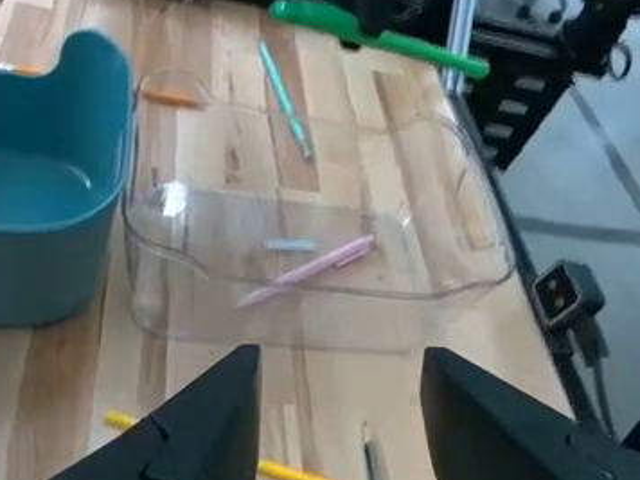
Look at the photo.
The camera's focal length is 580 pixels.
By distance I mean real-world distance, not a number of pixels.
The point at x=214, y=400 lies at a distance from the point at x=592, y=333 of about 0.464 m.
Depth-wise, of the point at x=425, y=275 and the point at x=88, y=47, the nearer is the point at x=88, y=47.
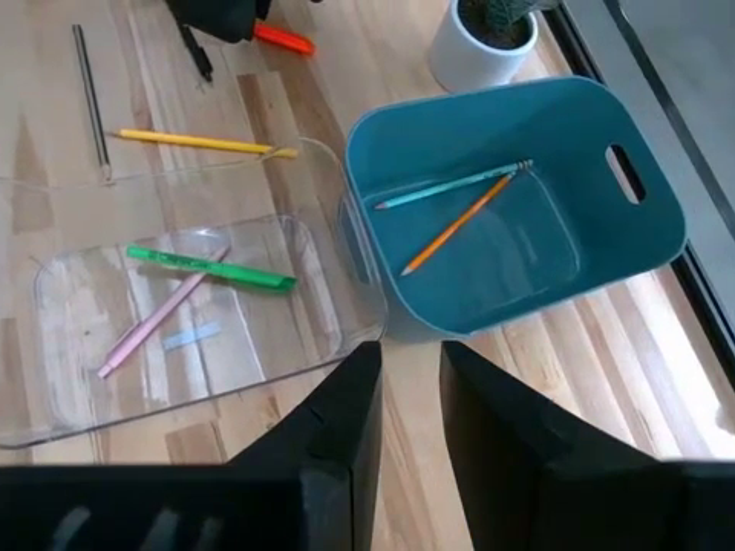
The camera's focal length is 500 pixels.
The point at x=98, y=440 lies at a distance from the point at x=683, y=398 of about 0.539 m.
Depth-wise, of the point at x=270, y=415 and the point at x=559, y=245, the nearer is the point at x=270, y=415.
